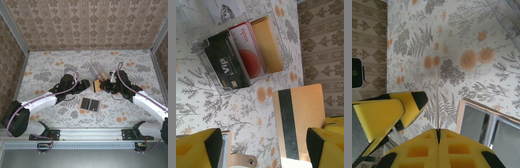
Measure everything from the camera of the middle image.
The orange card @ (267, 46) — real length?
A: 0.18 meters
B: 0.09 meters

B

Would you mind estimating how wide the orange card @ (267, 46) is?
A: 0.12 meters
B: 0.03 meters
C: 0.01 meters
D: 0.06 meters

B

